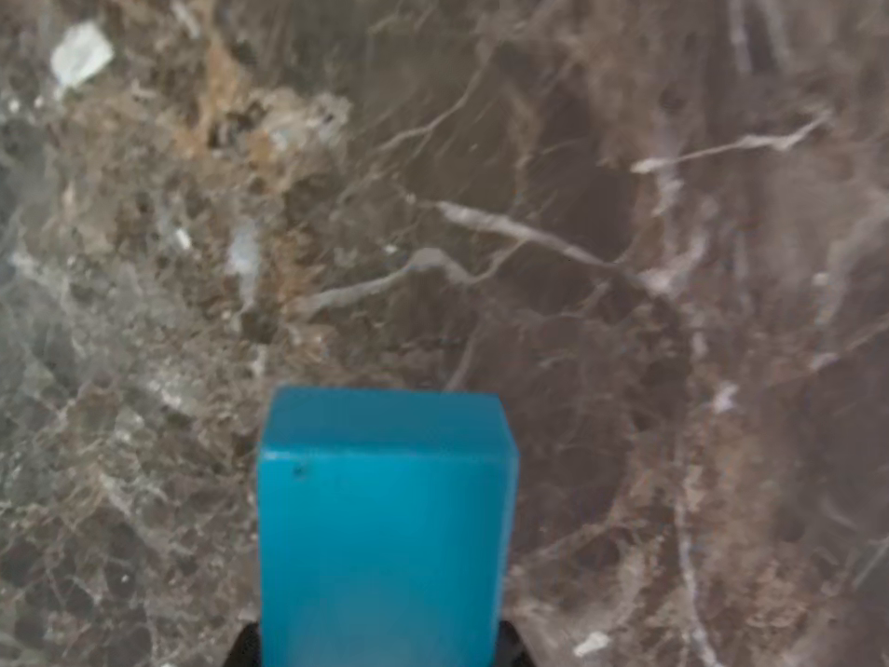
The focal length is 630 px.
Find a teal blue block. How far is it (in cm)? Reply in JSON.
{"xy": [389, 472], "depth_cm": 7.0}
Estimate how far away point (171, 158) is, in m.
0.110
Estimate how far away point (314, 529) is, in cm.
7.2
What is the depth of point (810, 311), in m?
0.169
